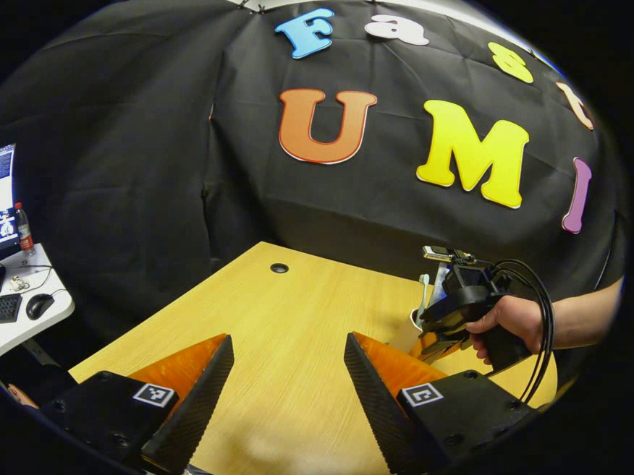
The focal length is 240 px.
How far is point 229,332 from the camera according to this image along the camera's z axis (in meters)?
0.363

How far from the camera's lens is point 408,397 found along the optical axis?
65 mm

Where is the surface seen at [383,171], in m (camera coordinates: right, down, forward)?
(0.183, -0.202, 0.586)

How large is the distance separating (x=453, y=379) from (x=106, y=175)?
77.1cm

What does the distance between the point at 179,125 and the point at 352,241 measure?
677mm

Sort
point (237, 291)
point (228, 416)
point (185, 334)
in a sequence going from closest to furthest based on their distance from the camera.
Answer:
point (228, 416) < point (185, 334) < point (237, 291)

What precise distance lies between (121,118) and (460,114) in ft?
3.077

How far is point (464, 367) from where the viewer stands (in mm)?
334

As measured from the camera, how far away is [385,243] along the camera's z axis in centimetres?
64.4

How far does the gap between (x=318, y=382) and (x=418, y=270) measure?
1.585 feet

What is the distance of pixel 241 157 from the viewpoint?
2.161ft

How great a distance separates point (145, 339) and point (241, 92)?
0.805m

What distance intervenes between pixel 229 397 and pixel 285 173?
631 mm

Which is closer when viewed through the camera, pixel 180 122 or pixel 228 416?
pixel 228 416

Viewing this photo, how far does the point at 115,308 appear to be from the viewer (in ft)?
1.748

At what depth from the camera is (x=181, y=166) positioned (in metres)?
0.613

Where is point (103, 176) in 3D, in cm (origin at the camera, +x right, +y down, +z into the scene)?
(-57.2, -20.6, 40.9)

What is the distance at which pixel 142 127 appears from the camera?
452 mm

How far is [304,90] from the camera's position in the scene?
566 millimetres

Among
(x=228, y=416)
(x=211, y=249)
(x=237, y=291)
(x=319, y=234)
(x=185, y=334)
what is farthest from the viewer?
(x=211, y=249)

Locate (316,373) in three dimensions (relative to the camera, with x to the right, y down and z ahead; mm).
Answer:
(5, 249, 315)

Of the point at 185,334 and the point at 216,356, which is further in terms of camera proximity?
the point at 185,334

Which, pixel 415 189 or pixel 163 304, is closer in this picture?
pixel 415 189
